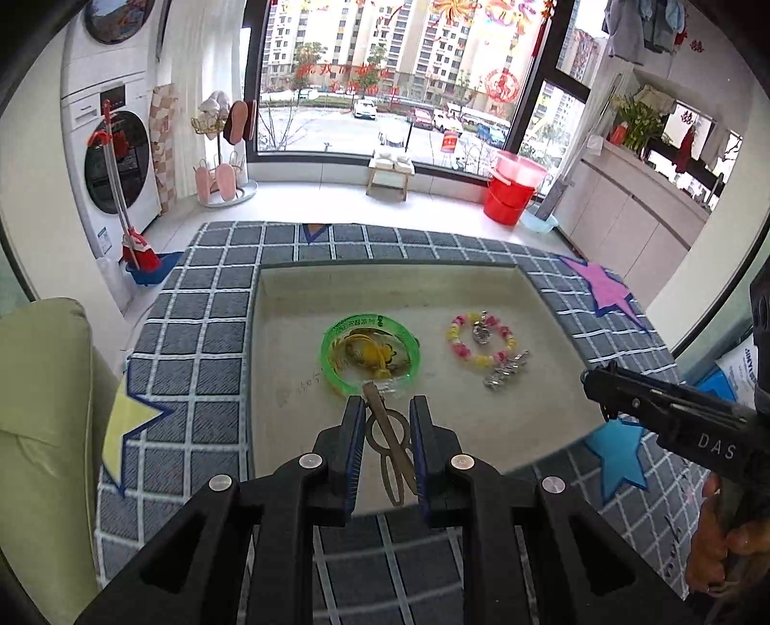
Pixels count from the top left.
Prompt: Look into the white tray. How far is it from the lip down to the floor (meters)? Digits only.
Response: 0.022

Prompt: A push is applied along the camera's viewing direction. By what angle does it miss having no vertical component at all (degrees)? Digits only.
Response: 45

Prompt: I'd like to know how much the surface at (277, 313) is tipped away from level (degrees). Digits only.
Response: 2

